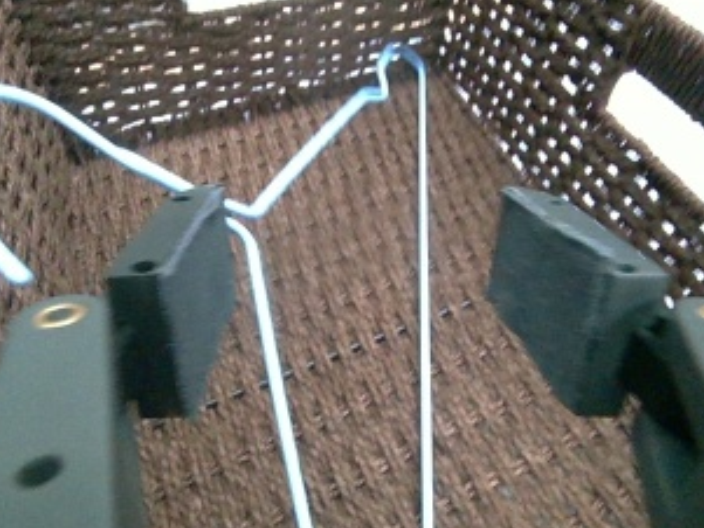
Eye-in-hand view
Looking at this photo, is point [527, 31] farther from the camera than point [328, 510]? Return a boolean.
True

How far from point [122, 171] is point [85, 199]? (in cm) Tell me briefly.
~2.7 cm

Judging from the image, how far is point [548, 50] from point [76, 473]? (in cm) Tell me briefly.
roughly 28.0 cm

which one closer to camera, point [548, 50] or point [246, 477]? Answer in a sentence.
It's point [246, 477].

In terms of distance to the camera, which is greater: point [122, 171] or point [76, 473]? Answer in a sentence.
Point [122, 171] is more distant.

How far away from the viewer does point [85, 199] sit? (in cm) Tell me briefly.
About 27.3 cm from the camera.

I need the actual distance from point [246, 477] to point [328, 510], not the on-screen one. (in cm) Tell me briefly.
roughly 3.5 cm

